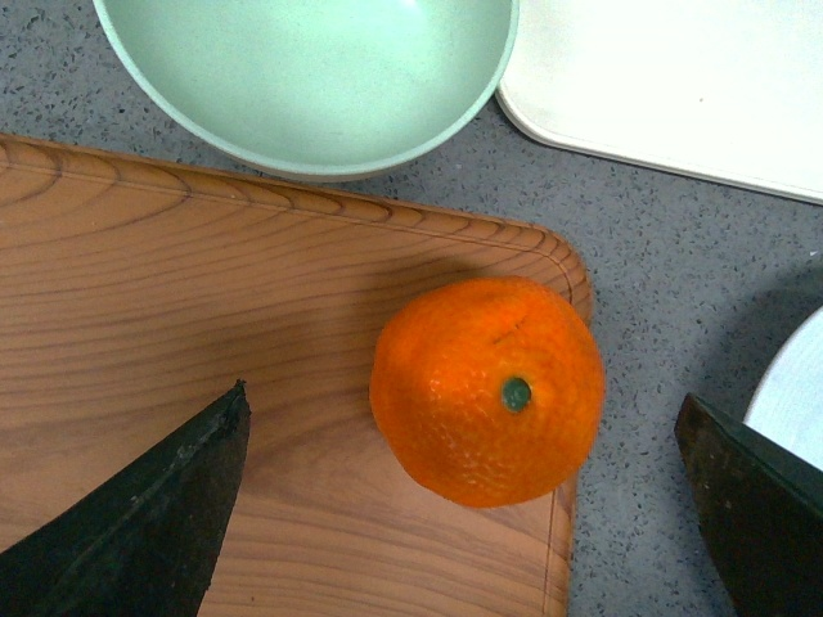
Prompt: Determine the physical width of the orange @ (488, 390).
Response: 2.7 inches

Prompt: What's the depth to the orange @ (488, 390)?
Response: 5.3 inches

